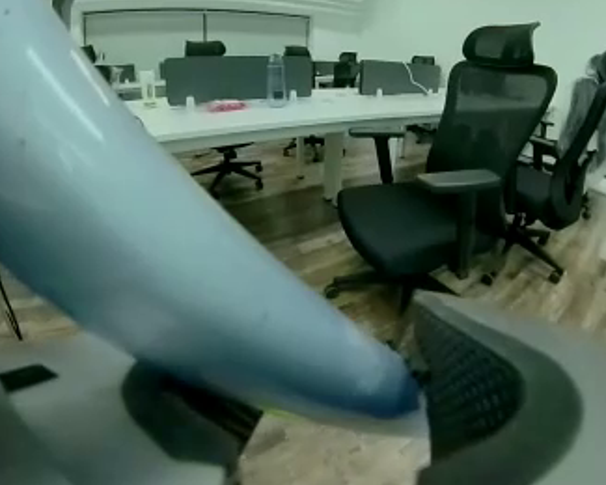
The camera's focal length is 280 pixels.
1. How far does the camera sit from the point at <446, 43>, in centimetres? Leave out the unit.
278.5
2. Find the depth of the point at <390, 88>. [centimetres] Leave out the unit.
175.5
3. the depth at the point at <470, 138>, in centimetres? Leave out the unit.
89.4
4. How far from the camera would you say the point at <543, 299> is, in centimetres? Leave out the unit.
115.8
